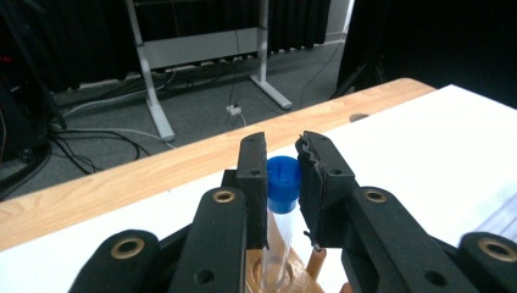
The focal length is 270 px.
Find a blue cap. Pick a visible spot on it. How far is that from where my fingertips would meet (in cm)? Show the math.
Where the fingertips would meet: pixel (280, 164), depth ~ 11.4 cm
Blue cap: pixel (284, 170), depth ~ 9.2 cm
Ahead = object depth - fingertip depth = 9.2 - 11.4 = -2.2 cm
Right of the fingertips ~ 0.0 cm
Down from the fingertips ~ 0.1 cm
Straight-line distance = sqrt(ahead**2 + right**2 + down**2) = sqrt((-2.2)**2 + 0.0**2 + 0.1**2) = 2.2 cm
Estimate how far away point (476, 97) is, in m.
0.514
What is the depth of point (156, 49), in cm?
148.5
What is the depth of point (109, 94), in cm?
175.1
